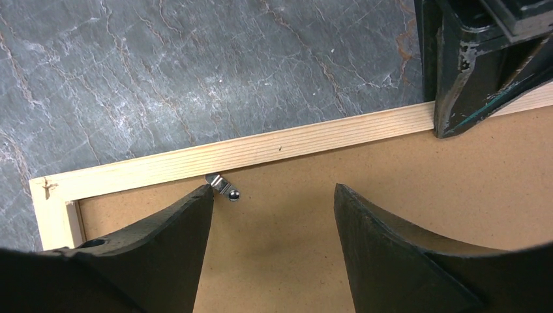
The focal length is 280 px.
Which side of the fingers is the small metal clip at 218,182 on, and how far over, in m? left 0.031 meters
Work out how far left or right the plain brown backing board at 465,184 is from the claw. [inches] right 4.5 inches
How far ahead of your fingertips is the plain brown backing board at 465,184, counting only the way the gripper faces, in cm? 1.2 centimeters
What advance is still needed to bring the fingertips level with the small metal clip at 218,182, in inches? 0.3 inches
